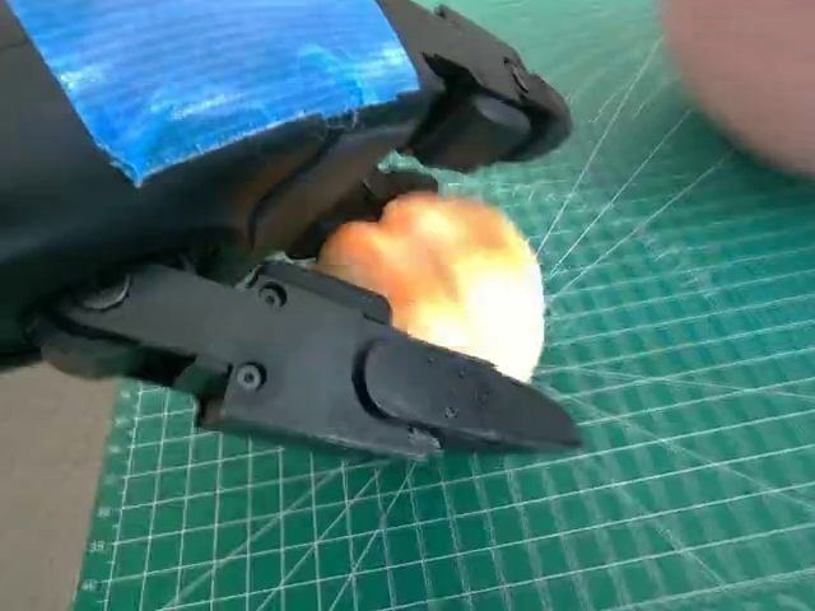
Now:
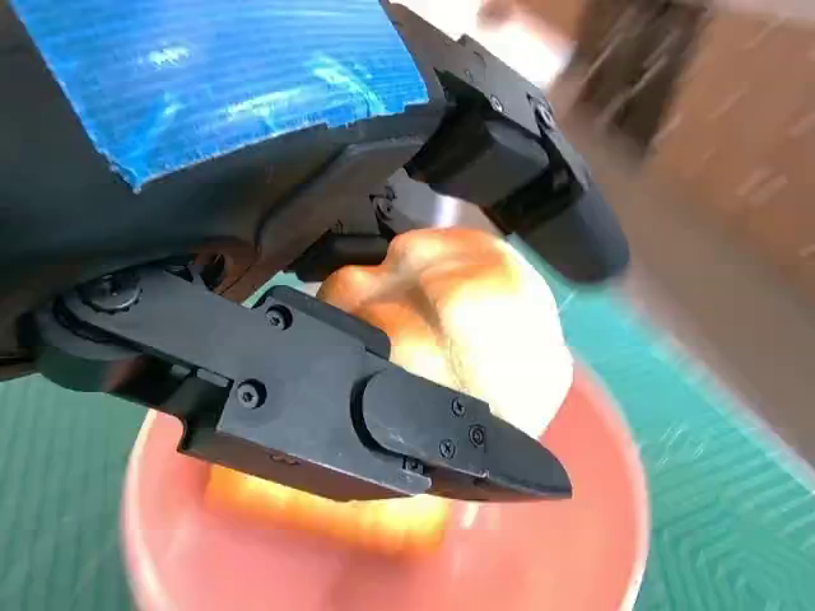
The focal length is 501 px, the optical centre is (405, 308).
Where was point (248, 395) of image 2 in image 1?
on the gripper
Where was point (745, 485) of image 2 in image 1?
out of view
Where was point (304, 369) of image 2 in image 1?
moved
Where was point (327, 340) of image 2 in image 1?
moved
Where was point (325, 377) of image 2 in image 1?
moved
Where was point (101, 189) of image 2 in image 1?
on the gripper
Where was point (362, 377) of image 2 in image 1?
on the gripper
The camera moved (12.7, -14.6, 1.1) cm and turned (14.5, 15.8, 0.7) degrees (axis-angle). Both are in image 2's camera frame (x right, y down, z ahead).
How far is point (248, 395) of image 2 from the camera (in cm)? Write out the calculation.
Match in image 1: it moves with the camera, so can't triangulate
Depth ≈ 7.1 cm
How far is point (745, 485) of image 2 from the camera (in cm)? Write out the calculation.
Match in image 1: out of view, so can't triangulate
Depth ≈ 29.9 cm
